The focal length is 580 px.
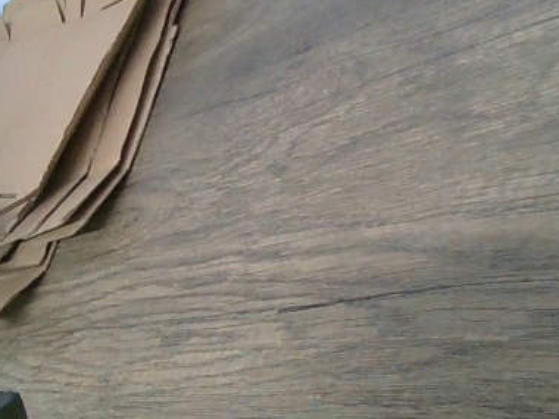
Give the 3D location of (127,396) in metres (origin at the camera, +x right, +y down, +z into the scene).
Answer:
(-0.073, 0.090, 0.275)

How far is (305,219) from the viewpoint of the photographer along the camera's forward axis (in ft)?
0.846

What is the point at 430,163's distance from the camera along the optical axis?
0.230 metres

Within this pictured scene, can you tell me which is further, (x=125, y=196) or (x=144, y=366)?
(x=125, y=196)

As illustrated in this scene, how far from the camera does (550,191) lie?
192 mm

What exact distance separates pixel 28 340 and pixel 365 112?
25.1 cm

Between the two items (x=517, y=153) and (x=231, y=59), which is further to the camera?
(x=231, y=59)

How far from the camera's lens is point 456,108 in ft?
0.771

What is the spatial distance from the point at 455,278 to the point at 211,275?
124mm

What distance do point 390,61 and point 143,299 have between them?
175 millimetres

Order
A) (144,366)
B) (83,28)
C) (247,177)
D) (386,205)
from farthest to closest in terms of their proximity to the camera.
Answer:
(83,28) > (247,177) > (144,366) > (386,205)

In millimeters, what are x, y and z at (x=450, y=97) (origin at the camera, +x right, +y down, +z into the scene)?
(72, -47, 240)

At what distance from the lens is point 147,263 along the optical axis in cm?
31.7

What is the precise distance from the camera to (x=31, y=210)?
0.408 m

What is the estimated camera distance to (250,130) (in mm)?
318

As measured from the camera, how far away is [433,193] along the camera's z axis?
222 millimetres

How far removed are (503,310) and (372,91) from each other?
5.06 inches

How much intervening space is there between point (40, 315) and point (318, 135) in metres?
0.216

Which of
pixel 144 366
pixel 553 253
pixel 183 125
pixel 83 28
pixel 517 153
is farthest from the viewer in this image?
pixel 83 28

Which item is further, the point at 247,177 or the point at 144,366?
the point at 247,177

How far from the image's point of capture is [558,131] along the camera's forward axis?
0.201 meters

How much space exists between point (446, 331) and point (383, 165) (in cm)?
8.2

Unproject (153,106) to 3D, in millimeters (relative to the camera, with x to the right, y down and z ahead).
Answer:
(-88, -72, 405)
